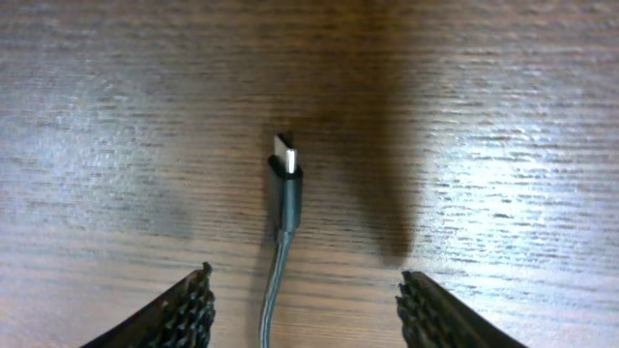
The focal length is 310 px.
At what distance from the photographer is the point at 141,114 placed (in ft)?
0.260

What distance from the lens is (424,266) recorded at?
0.104 meters

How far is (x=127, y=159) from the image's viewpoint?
3.49 inches

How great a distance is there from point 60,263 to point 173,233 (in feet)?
0.195

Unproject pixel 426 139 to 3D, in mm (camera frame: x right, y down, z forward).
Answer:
(29, -8, 75)

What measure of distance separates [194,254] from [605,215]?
125 mm

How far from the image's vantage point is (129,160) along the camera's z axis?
8.9 cm

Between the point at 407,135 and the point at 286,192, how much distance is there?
0.034 meters

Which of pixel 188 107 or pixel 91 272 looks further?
pixel 91 272

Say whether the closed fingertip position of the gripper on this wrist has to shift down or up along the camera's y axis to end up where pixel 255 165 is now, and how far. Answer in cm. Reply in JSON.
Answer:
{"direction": "up", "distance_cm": 3.7}

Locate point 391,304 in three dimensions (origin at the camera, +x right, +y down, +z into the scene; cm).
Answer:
(3.2, 5.1, 12.0)

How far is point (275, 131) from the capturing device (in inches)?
3.07

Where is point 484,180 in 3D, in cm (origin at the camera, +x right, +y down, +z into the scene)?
(4.6, 0.2, 8.0)

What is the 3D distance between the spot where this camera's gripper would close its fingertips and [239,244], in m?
0.028

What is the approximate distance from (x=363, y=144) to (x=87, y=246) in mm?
109

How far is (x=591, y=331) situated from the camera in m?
0.116

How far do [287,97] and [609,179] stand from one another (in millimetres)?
81

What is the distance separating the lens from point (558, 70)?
0.063 meters

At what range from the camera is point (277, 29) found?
63mm

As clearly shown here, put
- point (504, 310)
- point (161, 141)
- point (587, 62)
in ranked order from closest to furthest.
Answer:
point (587, 62) → point (161, 141) → point (504, 310)

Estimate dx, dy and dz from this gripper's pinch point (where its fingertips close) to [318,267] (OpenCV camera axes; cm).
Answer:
(0.4, -0.2, 1.5)

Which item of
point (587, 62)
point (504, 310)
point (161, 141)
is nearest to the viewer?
point (587, 62)

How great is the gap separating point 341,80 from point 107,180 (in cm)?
7.6

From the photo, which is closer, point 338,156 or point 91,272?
point 338,156

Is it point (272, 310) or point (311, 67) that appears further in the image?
point (272, 310)

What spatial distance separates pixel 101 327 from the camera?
0.519 feet

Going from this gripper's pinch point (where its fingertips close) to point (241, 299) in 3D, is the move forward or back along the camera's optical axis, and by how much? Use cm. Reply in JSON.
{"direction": "forward", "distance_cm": 3.3}
